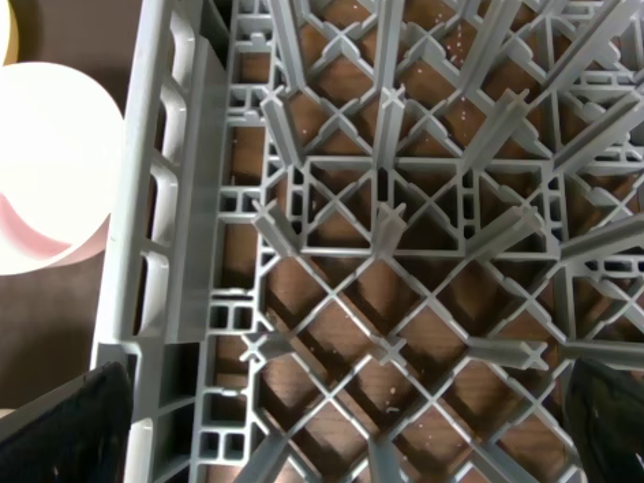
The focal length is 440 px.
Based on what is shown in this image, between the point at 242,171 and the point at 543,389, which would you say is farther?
the point at 242,171

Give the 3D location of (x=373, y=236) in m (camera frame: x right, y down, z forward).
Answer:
(0.027, -0.003, 0.228)

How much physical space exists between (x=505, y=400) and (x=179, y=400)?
177mm

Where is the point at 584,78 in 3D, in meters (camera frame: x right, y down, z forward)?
(0.163, -0.101, 0.265)

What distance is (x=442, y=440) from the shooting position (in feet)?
0.803

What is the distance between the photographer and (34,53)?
0.309m

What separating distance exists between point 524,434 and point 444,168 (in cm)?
15.7

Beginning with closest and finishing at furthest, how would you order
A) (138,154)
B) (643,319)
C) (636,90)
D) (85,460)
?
(85,460) < (138,154) < (643,319) < (636,90)

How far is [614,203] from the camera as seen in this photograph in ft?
0.803

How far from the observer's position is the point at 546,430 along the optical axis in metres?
0.240

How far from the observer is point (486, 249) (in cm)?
22.5

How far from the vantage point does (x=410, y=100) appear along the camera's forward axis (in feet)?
0.890

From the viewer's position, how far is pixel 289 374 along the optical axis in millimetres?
259

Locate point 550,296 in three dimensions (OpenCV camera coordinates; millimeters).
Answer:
(131, 32, 247)

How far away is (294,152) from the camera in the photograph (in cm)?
23.8

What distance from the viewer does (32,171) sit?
28.5 cm

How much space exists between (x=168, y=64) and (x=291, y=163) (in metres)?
0.081

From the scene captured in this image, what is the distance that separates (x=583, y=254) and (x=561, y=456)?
0.368ft

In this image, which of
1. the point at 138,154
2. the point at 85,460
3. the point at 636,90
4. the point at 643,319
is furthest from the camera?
the point at 636,90

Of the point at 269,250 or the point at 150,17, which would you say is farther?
the point at 269,250

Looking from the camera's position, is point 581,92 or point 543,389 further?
point 581,92

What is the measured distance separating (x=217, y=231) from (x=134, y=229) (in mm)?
84

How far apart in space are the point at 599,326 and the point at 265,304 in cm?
18.8
